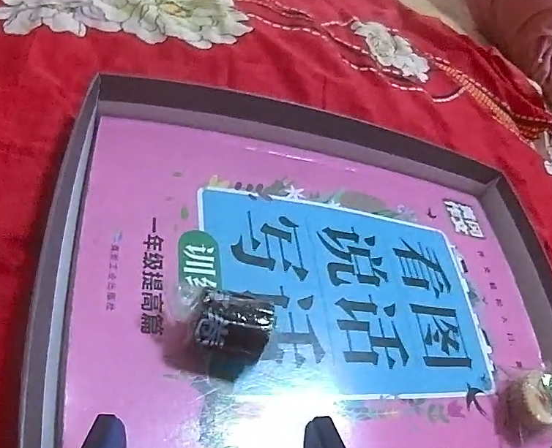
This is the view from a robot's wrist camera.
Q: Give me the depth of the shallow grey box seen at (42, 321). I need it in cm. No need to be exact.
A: 14 centimeters
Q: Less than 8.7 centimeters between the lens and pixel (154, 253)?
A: no
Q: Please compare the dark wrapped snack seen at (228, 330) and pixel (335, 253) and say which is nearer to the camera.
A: the dark wrapped snack seen at (228, 330)
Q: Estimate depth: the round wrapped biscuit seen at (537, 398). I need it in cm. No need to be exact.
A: 21 centimeters
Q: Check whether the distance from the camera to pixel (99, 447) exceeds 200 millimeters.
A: no
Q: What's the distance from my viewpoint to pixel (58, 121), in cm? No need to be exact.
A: 23 centimeters
